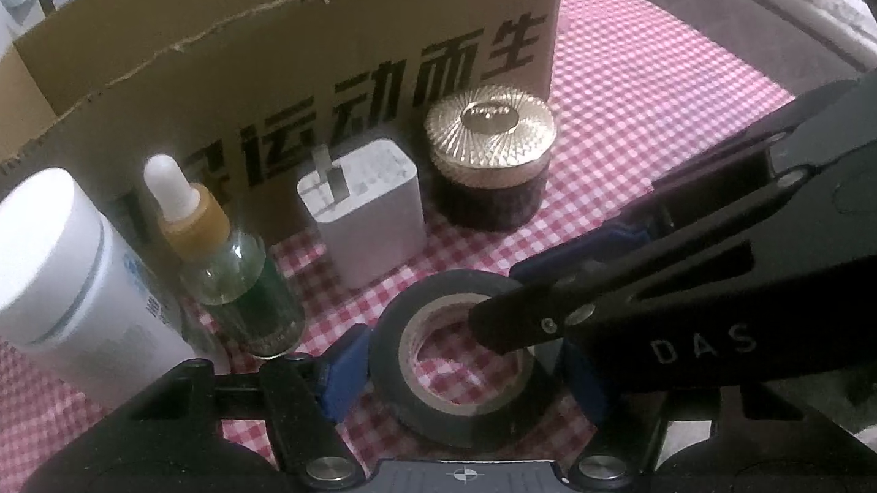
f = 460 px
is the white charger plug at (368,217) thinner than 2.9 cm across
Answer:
No
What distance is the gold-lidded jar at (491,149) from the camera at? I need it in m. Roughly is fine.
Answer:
Around 0.18 m
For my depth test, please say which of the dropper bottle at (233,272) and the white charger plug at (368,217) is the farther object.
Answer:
The white charger plug
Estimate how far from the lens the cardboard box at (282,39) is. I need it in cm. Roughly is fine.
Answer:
Around 14 cm
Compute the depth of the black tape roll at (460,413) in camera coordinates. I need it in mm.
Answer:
Around 136 mm
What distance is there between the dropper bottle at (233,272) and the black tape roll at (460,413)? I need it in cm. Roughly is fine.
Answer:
Around 8 cm
